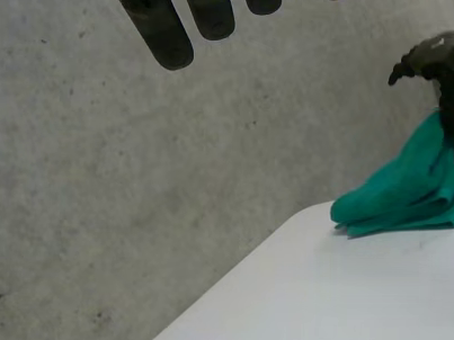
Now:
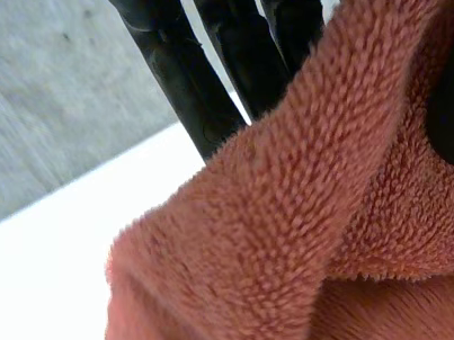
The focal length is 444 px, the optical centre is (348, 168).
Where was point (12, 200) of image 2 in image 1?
out of view
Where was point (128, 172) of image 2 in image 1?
out of view
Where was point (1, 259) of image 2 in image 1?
out of view
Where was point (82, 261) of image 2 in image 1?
out of view
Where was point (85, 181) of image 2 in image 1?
out of view
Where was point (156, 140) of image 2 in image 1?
out of view
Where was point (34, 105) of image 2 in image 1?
out of view
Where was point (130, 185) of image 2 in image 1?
out of view
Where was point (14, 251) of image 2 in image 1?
out of view
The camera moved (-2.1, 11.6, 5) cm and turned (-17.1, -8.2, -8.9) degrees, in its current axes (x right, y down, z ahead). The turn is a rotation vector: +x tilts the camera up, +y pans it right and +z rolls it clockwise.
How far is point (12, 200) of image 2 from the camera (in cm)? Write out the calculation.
In image 1: out of view, so can't triangulate
Estimated depth ≈ 49.8 cm
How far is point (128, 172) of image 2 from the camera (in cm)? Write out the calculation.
In image 1: out of view, so can't triangulate
Estimated depth ≈ 48.1 cm
